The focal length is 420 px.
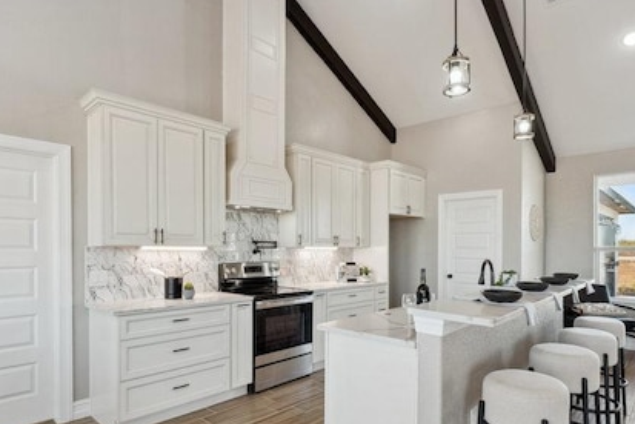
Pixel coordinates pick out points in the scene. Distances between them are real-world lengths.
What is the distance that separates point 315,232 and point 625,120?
410 cm

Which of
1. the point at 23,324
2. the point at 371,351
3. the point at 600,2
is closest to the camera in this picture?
the point at 371,351

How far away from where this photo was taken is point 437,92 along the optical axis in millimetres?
5792

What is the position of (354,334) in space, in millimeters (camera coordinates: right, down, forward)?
(203, 664, 2220)

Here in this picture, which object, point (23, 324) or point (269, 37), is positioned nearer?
point (23, 324)

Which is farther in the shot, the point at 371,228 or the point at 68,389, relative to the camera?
the point at 371,228

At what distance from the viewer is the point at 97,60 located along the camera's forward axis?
3810mm

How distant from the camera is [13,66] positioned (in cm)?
338

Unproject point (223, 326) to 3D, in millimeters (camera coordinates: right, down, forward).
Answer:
(-815, 1020, 3698)

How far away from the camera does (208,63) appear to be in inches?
179

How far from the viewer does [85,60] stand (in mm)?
3741

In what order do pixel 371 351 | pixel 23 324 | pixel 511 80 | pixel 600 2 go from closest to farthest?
pixel 371 351
pixel 23 324
pixel 600 2
pixel 511 80

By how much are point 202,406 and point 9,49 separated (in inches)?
123

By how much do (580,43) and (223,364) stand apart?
4.89m

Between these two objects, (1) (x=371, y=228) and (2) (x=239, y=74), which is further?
(1) (x=371, y=228)

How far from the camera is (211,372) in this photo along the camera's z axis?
11.7 ft

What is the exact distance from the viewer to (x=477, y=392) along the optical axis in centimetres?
223

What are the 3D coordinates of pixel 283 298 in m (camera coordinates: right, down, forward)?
(-0.32, 0.88, 4.16)

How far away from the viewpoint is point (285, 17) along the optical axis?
5.09m

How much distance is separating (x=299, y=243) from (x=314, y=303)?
753 mm

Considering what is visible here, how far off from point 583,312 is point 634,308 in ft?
3.20

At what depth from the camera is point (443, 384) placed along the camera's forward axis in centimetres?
190

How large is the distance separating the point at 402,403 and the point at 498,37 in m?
4.03
